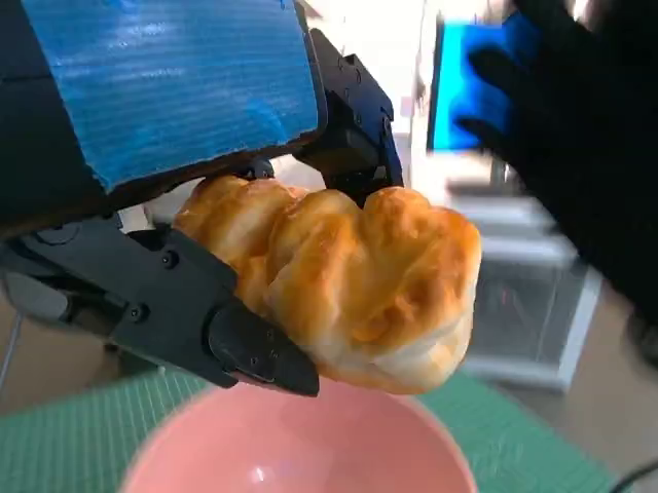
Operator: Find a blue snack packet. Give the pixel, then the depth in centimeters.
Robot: no blue snack packet in this image
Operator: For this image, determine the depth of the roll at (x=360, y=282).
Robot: approx. 11.8 cm
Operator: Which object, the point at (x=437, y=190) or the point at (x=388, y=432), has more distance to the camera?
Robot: the point at (x=437, y=190)
